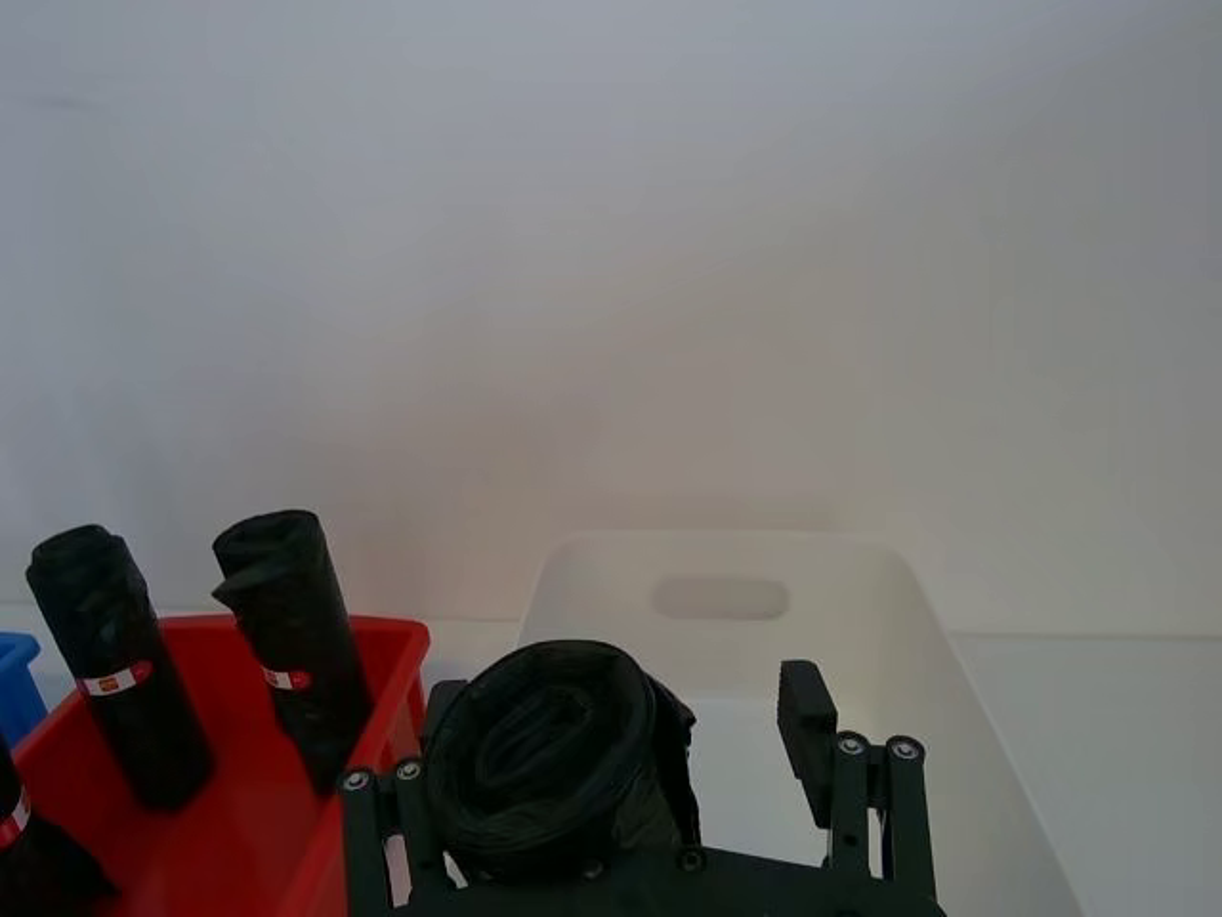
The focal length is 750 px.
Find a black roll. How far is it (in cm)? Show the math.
Pixel: (558, 753)
Edges: (427, 766), (686, 755)
Size in pixels = √((686 - 427)² + (766 - 755)²) = 259 px
True size ≈ 4.7 cm
Depth = focal length · true size / size in pixels = 750 · 4.7 / 259 = 13.6 cm
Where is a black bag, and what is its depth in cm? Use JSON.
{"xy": [83, 574], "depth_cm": 34.2}
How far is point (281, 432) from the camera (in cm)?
49.2
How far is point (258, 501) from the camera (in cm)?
52.2
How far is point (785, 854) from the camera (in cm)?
35.9
